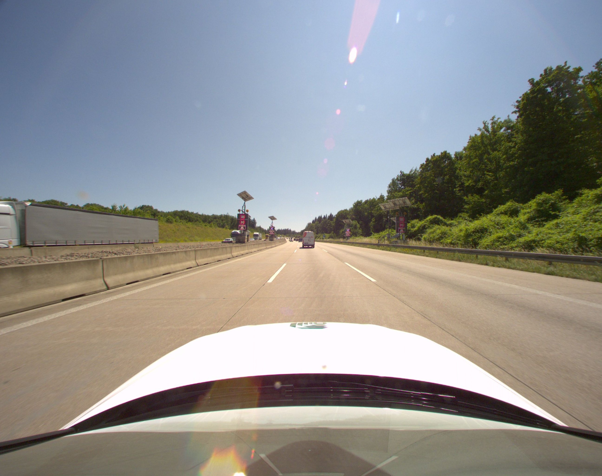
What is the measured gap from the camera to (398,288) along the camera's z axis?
6735 millimetres

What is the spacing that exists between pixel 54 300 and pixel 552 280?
577 inches

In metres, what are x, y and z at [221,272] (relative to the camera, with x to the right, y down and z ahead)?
(-3.96, 1.68, 10.71)

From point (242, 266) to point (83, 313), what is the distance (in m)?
8.23

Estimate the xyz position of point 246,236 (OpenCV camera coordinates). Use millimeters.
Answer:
(-7480, -58, 28646)

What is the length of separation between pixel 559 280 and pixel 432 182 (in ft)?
151

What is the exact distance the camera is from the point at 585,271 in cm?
788

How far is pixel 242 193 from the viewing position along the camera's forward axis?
29.0 metres

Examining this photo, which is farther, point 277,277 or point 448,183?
point 448,183

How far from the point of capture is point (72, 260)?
756cm

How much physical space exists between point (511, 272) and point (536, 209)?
1177 cm

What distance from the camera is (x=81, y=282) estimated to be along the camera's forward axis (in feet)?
21.3

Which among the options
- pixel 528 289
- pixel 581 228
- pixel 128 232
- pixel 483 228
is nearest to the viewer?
pixel 528 289

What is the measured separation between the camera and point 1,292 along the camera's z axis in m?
4.82

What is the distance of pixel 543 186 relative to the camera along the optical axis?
2540 cm

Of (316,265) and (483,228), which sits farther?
(483,228)

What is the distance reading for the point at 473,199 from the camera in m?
35.4

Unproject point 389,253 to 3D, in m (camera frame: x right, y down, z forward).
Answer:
(7.88, 1.56, 21.06)

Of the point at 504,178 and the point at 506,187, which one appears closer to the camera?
the point at 504,178

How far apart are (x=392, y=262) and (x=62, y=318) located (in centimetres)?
1402

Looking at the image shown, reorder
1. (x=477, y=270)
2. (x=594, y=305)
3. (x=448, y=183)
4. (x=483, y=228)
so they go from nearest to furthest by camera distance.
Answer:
(x=594, y=305)
(x=477, y=270)
(x=483, y=228)
(x=448, y=183)

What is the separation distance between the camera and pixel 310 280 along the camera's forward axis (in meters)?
8.28

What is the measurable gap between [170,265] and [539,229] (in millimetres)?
21516
